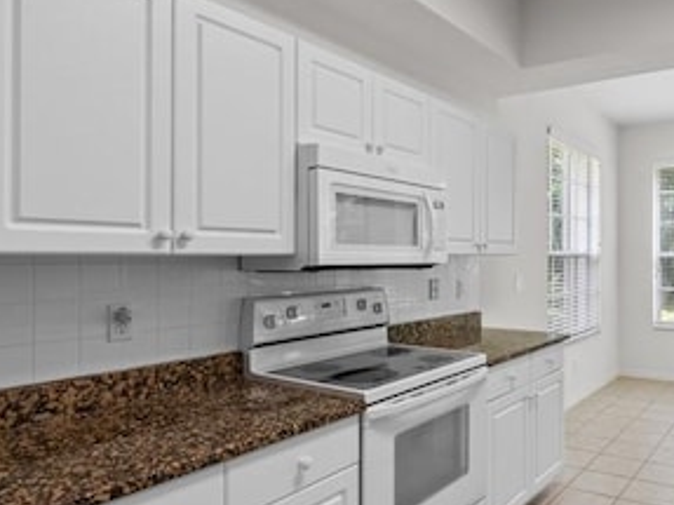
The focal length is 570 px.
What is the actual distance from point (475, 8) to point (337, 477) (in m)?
2.14

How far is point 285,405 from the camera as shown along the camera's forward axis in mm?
1847

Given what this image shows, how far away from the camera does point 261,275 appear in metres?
2.38

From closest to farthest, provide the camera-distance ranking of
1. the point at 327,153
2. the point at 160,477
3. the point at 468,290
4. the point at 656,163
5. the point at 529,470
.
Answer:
1. the point at 160,477
2. the point at 327,153
3. the point at 529,470
4. the point at 468,290
5. the point at 656,163

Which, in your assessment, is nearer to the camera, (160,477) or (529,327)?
(160,477)

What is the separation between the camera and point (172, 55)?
5.85 ft

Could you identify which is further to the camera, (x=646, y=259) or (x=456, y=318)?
(x=646, y=259)

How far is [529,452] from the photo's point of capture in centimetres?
271

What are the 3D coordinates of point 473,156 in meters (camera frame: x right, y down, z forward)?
(0.73, -0.50, 2.90)

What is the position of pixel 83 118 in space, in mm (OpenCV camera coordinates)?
(-577, -325, 1613)

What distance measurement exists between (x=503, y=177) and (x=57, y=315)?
222 cm

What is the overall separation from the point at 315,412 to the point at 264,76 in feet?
3.57

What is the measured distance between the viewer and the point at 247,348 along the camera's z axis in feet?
7.38

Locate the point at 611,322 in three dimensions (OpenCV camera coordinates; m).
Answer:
(2.87, 0.74, 5.40)

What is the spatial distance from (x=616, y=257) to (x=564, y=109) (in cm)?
201

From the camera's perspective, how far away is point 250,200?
6.42ft

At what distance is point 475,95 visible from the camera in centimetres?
344

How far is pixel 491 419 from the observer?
96.2 inches

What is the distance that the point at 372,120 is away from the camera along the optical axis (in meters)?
2.35

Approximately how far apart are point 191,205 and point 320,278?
2.98 feet

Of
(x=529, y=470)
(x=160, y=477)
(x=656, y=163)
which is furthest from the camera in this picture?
(x=656, y=163)

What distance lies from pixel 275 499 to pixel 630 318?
5.11 meters

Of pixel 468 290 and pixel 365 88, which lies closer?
pixel 365 88
